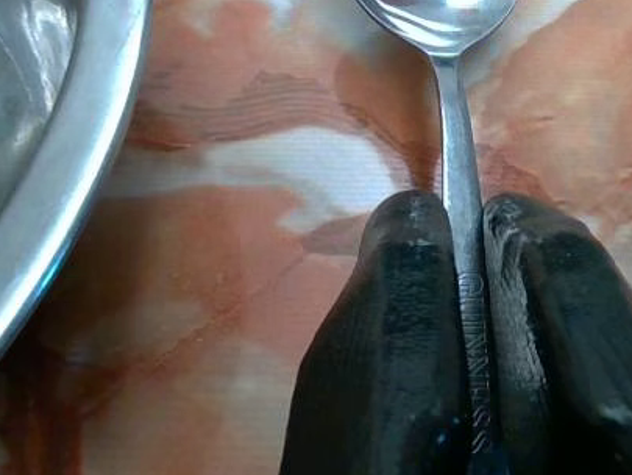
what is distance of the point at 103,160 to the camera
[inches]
3.0 inches
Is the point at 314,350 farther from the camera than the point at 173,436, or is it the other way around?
the point at 173,436
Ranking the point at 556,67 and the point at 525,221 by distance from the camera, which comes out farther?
the point at 556,67
